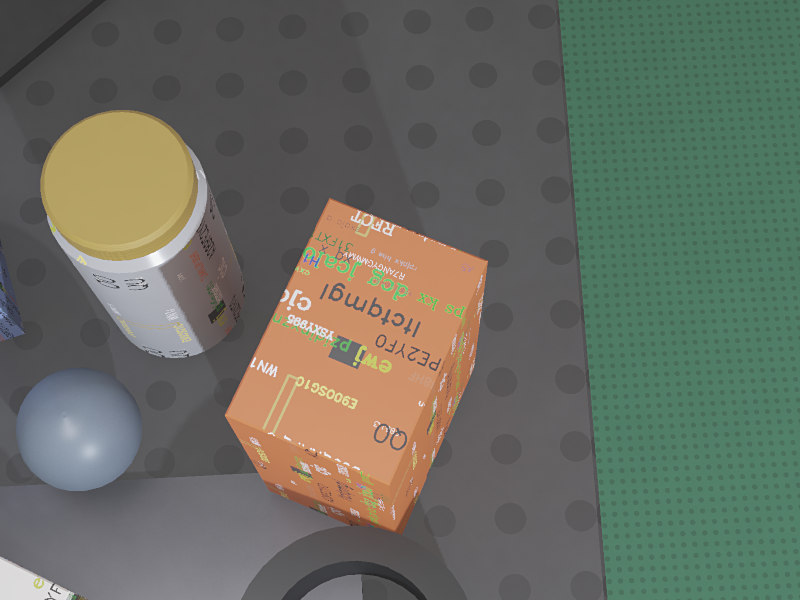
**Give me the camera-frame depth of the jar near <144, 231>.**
0.535 meters

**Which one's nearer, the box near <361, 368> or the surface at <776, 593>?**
the box near <361, 368>

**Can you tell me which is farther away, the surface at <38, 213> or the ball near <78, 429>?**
the surface at <38, 213>

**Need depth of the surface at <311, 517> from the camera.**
0.648 meters

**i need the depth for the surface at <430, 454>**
0.620 meters

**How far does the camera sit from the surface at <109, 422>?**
0.612 meters

